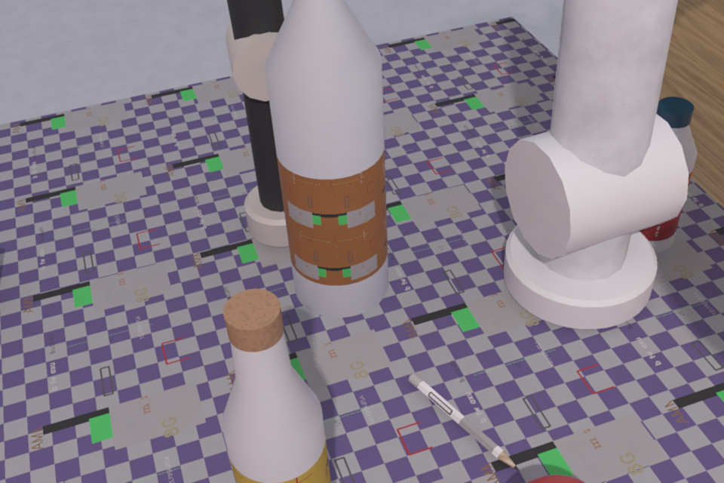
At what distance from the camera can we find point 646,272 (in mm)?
721

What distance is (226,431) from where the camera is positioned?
1.587 ft

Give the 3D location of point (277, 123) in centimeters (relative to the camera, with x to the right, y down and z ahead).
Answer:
(-6.4, -9.0, 63.1)

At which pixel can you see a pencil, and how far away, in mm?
[461, 419], 646 mm

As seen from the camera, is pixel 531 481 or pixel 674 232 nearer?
pixel 531 481

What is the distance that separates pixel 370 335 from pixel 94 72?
8.070 feet

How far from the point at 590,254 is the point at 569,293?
0.037 m

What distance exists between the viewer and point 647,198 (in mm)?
657

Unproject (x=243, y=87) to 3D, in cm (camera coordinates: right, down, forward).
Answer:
(-10.0, -13.0, 69.9)

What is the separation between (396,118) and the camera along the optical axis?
3.229ft

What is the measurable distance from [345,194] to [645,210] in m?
0.240

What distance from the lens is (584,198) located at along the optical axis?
2.088 feet

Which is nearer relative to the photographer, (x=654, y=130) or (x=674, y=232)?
(x=654, y=130)

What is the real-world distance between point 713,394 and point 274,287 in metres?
0.388

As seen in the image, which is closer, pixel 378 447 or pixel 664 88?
pixel 378 447

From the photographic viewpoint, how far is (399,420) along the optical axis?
2.158 feet

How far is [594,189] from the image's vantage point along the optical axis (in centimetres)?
63.9

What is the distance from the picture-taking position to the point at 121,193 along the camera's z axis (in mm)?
896
